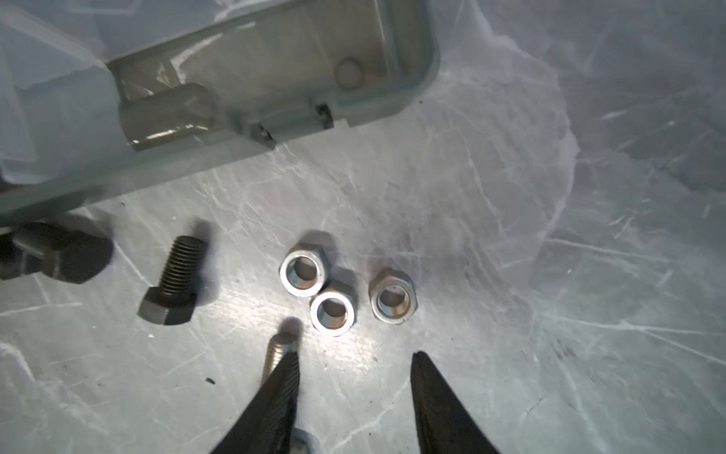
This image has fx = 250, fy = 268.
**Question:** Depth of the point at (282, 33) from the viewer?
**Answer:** about 12.8 cm

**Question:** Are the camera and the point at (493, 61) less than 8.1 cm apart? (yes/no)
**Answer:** no

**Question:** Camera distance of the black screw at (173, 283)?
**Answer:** about 13.1 cm

